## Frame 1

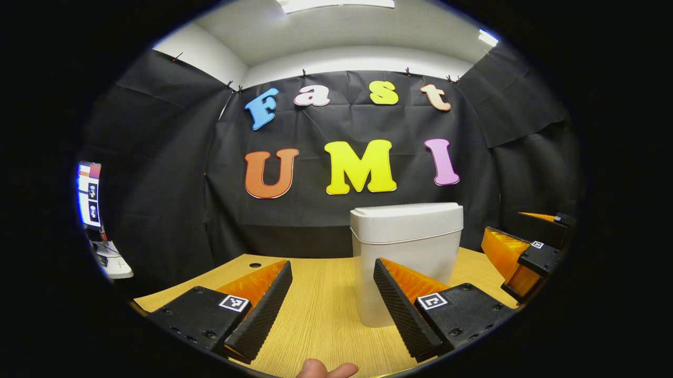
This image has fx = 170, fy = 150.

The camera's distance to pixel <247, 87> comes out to 86.0cm.
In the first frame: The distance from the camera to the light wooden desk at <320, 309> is 31.2cm.
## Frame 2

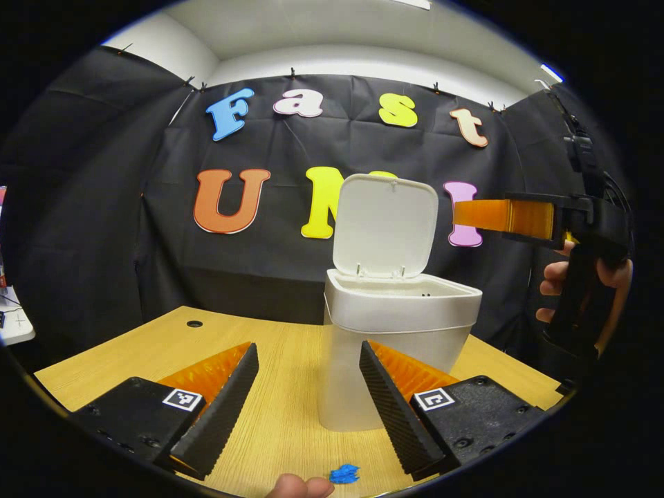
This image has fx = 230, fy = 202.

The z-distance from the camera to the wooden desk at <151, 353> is 32.1cm.
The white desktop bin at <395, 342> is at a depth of 19.4cm.
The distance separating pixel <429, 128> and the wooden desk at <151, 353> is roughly 134.2cm.
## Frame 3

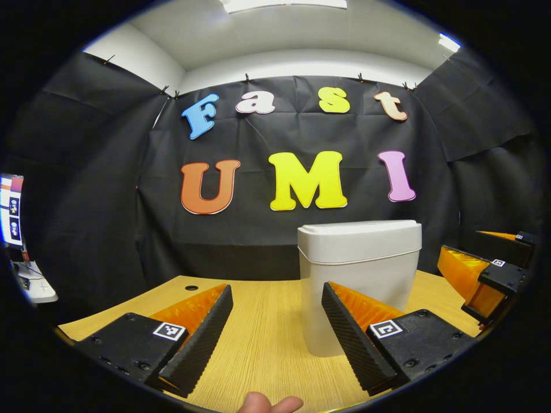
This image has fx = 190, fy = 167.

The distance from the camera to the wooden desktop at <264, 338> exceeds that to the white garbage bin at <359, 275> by 9.3cm.
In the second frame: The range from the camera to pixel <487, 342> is 69.7cm.
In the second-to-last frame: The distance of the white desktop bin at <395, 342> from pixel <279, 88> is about 113.3cm.
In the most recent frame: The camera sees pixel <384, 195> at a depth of 73.4cm.
